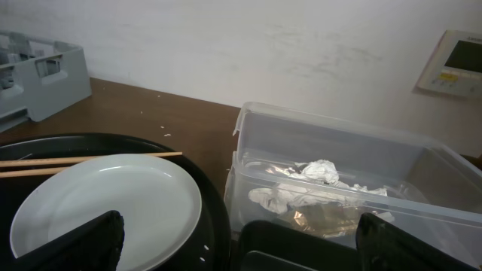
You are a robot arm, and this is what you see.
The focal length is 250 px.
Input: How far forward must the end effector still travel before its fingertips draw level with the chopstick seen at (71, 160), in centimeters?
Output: 21.7 cm in the pointing direction.
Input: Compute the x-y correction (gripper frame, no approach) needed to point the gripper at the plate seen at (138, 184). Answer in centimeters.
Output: It's 13.8 cm to the left and 12.8 cm down in the gripper's frame.
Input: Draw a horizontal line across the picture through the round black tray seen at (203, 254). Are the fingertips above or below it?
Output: The fingertips appear above the round black tray seen at (203, 254) in the picture.
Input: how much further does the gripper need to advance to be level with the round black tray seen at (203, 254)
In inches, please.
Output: About 4.4 in along the axis.
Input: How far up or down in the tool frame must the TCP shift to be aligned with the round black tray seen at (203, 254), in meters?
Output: You'd move 0.154 m down.
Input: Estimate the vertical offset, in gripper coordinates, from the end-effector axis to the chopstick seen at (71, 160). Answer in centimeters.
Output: It's 10.1 cm down in the gripper's frame.
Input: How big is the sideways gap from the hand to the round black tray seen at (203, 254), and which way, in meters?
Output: Something like 0.038 m to the left.
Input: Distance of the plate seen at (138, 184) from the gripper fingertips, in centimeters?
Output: Approximately 27.5 cm.
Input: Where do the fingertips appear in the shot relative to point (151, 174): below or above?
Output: In the shot, the fingertips are below point (151, 174).
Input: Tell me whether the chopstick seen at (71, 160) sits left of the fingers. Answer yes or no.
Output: Yes.
